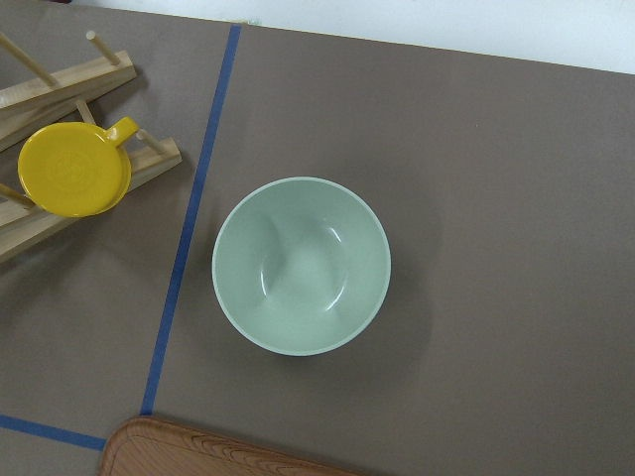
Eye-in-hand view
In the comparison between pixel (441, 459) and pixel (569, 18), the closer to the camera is pixel (441, 459).
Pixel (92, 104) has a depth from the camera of 44.1cm.
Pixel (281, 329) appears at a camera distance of 36.1cm.
